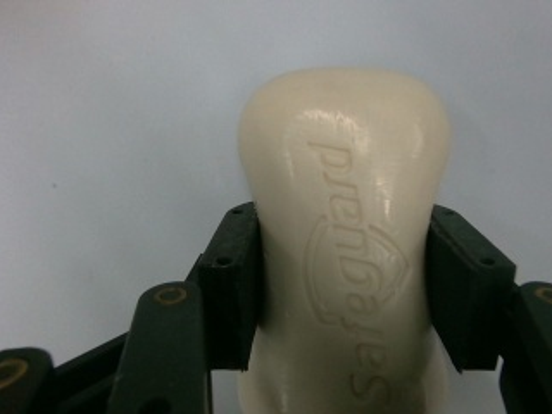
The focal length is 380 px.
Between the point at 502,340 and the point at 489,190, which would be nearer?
the point at 502,340

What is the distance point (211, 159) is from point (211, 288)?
0.059 metres

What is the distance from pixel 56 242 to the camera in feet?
0.393

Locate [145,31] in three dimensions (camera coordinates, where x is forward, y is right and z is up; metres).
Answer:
(0.121, -0.041, 0.055)

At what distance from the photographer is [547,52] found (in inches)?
4.45

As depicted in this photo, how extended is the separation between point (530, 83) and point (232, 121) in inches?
3.78

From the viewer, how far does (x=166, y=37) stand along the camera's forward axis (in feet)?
0.396

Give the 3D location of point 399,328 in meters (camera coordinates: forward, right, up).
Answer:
(0.068, 0.023, -0.022)

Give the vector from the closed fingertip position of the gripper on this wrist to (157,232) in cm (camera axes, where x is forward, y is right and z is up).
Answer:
(0.7, -5.4, -0.1)

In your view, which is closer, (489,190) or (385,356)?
(385,356)

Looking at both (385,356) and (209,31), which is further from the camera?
(209,31)

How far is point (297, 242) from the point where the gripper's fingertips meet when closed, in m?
0.043

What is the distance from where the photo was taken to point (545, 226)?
0.111 m

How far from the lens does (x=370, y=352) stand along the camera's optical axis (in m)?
0.066

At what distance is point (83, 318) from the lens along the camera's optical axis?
118mm

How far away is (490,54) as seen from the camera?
11.4 centimetres

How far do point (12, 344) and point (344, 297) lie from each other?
108mm

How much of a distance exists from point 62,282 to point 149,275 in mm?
26

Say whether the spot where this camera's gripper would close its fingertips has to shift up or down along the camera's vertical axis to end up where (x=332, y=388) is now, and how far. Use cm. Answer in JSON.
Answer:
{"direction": "down", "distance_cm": 2.6}

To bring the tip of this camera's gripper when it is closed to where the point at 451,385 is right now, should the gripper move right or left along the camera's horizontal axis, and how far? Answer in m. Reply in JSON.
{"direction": "right", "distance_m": 0.031}

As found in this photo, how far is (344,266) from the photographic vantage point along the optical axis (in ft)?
0.223

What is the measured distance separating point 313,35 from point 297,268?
0.081 m

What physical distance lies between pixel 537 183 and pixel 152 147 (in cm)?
12.1

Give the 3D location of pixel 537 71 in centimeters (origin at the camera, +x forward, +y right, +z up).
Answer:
(11.3, 8.4, 4.4)

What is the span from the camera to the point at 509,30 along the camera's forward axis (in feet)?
0.374
